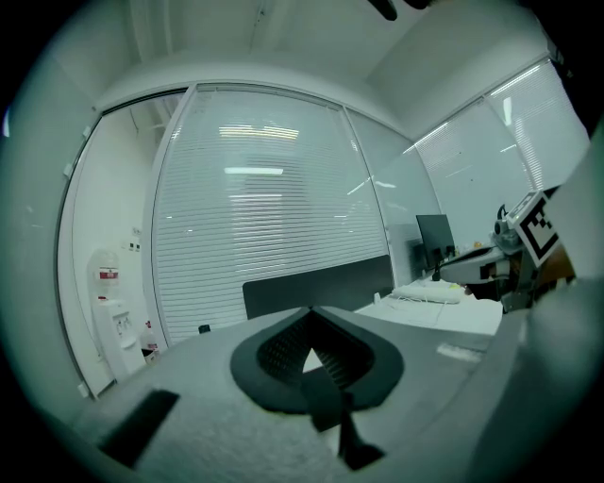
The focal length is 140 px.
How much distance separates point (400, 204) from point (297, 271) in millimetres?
968

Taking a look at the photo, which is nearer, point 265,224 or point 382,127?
point 265,224

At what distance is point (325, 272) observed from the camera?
2.016ft

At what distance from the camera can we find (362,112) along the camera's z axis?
1094mm

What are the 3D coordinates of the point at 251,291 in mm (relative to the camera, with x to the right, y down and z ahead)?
(-203, 201, 494)

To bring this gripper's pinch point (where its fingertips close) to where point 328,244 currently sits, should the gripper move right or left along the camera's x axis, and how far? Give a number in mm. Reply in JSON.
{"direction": "right", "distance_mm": 104}

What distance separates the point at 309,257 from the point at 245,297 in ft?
1.031

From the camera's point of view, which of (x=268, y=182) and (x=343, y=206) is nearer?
(x=268, y=182)

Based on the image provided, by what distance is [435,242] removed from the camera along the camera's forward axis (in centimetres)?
84.0

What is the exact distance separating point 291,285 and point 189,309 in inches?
16.55

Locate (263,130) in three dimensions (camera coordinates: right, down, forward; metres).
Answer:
(-0.238, -0.609, 0.676)

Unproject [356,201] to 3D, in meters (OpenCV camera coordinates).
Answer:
(0.299, -0.220, 0.809)

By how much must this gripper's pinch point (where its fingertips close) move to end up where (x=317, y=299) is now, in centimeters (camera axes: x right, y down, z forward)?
(4.2, 20.9, 47.0)

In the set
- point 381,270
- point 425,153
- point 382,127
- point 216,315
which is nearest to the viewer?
point 216,315

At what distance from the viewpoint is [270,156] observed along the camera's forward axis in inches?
26.03

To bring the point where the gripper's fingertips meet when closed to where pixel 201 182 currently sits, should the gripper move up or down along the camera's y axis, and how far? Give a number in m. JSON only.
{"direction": "up", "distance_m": 0.298}

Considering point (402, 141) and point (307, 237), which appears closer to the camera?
point (307, 237)

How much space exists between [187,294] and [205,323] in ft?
0.426

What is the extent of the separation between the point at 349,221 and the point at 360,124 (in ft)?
3.328

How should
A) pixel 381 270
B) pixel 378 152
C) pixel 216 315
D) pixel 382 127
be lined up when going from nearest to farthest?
pixel 216 315 → pixel 381 270 → pixel 378 152 → pixel 382 127

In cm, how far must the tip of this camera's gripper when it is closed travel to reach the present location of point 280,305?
47.4

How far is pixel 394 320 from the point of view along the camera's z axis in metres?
0.474

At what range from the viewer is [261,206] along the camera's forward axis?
60.3 centimetres

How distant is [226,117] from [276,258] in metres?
0.850

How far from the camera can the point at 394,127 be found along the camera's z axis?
51.17 inches

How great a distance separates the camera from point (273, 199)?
24.68 inches

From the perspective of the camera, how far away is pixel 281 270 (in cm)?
58.5
